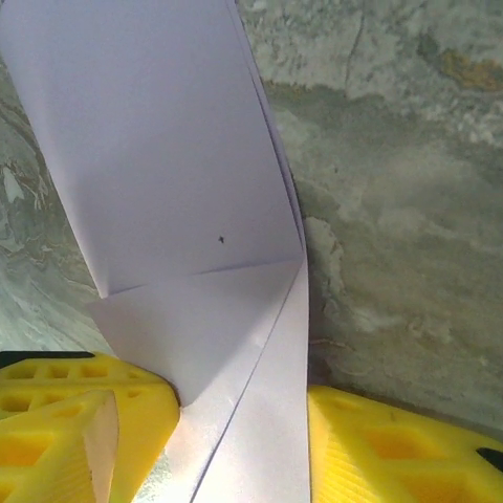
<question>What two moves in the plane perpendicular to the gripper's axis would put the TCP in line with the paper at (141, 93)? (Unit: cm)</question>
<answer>You'd move 1.8 cm left and 6.3 cm up.</answer>
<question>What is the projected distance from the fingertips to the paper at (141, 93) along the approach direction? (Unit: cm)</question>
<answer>Around 5.2 cm to go.</answer>
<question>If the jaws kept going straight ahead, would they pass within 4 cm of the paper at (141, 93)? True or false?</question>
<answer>False.</answer>
